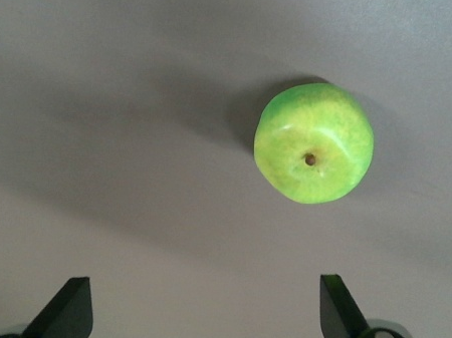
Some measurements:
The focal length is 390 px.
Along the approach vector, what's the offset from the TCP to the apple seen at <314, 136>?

7.4 cm

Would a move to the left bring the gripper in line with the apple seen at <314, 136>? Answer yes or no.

no

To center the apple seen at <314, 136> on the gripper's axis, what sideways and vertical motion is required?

6.1 cm right, 5.4 cm up

